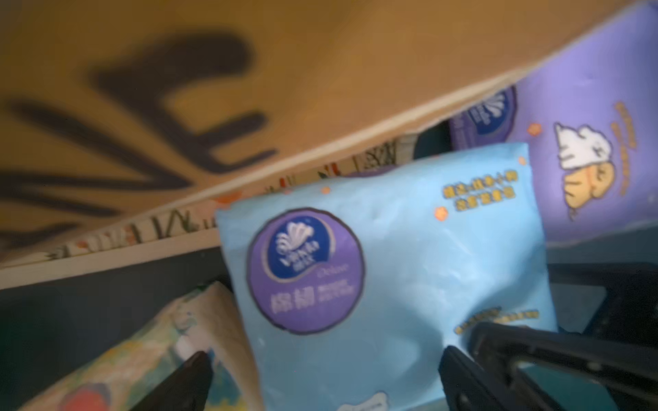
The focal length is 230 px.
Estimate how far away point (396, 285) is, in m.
0.09
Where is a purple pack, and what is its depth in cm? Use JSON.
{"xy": [581, 109], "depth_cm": 10.1}
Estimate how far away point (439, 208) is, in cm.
9.4
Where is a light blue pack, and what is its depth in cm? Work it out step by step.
Position in the image: (371, 266)
Opposite edges: (243, 321), (544, 256)
Size in pixels = sqrt((544 - 243)^2 + (321 - 256)^2) = 308 px
Actual size: about 13.0 cm
Depth = focal length * actual size / size in pixels = 230 * 13.0 / 308 = 9.7 cm
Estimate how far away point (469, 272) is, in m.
0.10
